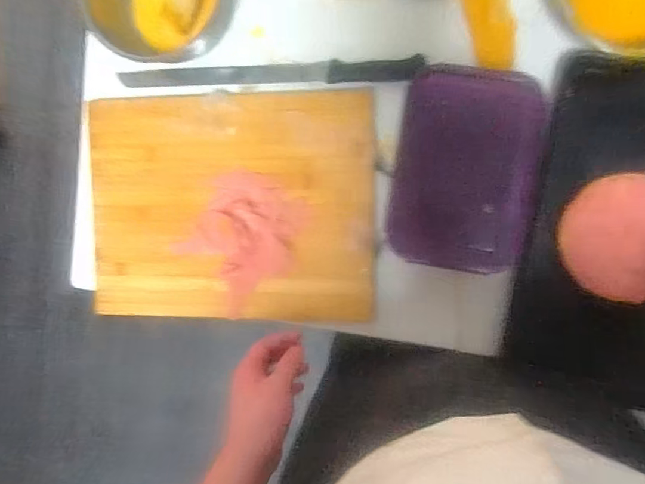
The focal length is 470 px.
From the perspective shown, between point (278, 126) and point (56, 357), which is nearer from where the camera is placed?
point (278, 126)

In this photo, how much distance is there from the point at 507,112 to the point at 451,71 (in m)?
0.072

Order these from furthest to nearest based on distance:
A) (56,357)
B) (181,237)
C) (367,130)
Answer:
(56,357), (181,237), (367,130)

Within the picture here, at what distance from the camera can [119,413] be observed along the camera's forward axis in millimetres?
1962

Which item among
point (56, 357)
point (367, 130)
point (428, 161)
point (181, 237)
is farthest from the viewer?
point (56, 357)

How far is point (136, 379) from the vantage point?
192.6cm

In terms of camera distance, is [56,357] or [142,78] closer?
[142,78]

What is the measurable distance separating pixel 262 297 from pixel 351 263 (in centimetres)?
13.0

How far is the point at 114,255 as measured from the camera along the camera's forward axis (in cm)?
68.3

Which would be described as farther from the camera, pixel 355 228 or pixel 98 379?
pixel 98 379

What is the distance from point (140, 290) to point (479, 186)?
1.571 ft

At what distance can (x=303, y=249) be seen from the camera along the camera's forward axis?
2.078 feet

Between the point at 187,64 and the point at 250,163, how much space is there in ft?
0.534

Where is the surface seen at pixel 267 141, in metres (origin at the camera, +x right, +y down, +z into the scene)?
(-0.071, -0.132, 0.624)

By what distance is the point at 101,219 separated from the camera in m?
0.689

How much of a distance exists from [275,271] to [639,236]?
448 millimetres

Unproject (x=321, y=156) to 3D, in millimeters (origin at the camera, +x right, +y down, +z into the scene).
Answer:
(-1, -111, 610)

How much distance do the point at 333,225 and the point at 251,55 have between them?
26.3 cm

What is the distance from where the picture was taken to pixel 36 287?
1.884 metres

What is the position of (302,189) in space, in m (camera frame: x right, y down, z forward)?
(-0.025, -0.068, 0.619)

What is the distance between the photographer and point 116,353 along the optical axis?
1868 mm

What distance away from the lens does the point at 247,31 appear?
2.129ft

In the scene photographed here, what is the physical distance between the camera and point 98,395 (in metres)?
1.896
